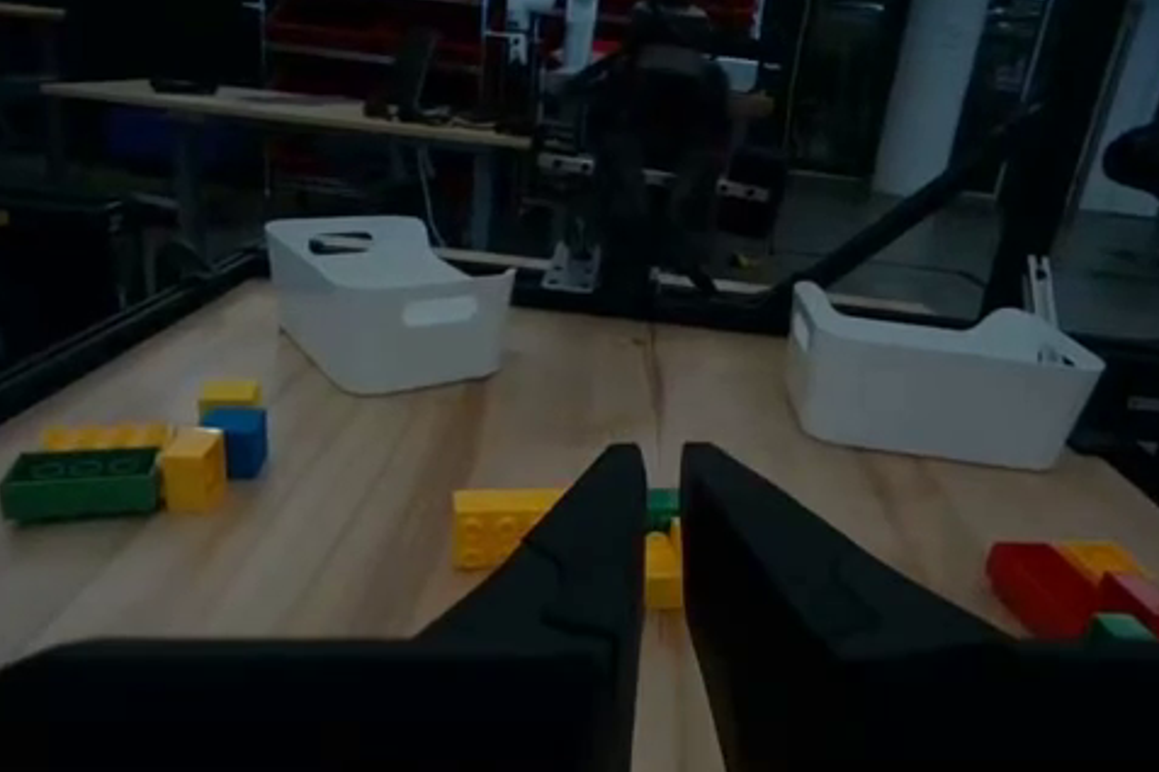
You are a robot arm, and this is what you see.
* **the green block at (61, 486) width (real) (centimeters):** 3
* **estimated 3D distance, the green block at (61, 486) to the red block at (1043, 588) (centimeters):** 47
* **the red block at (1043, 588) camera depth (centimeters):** 37
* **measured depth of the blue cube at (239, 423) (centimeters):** 43
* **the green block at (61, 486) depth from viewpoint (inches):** 15
